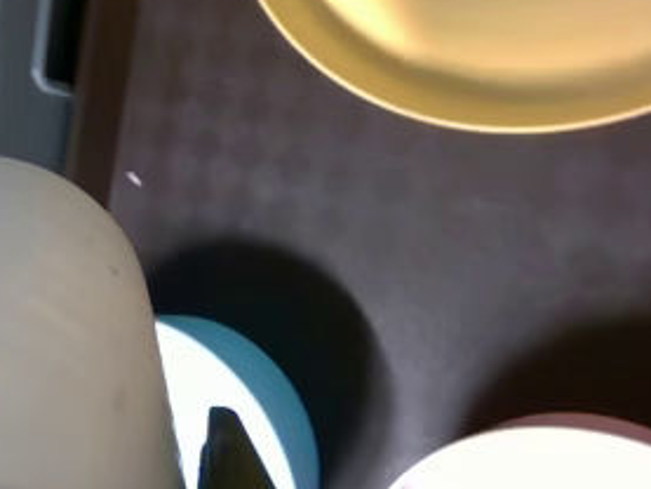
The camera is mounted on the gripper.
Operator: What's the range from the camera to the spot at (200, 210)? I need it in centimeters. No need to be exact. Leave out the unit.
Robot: 28
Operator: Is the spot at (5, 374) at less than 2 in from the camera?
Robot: No
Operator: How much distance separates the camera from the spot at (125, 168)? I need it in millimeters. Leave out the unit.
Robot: 291
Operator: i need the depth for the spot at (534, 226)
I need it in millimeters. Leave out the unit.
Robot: 245
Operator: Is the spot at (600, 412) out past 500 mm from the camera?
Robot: No
